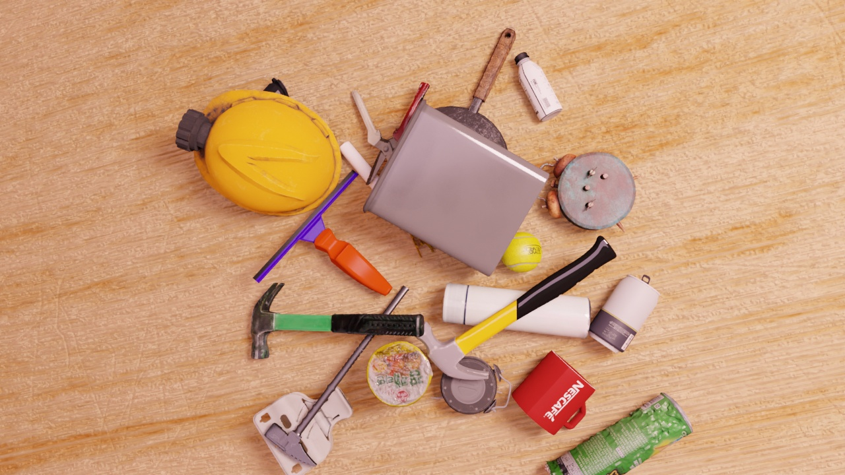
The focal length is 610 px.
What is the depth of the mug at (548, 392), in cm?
95.1
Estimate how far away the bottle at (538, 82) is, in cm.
99.9
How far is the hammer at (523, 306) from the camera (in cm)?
92.1
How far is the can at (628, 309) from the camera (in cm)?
94.8
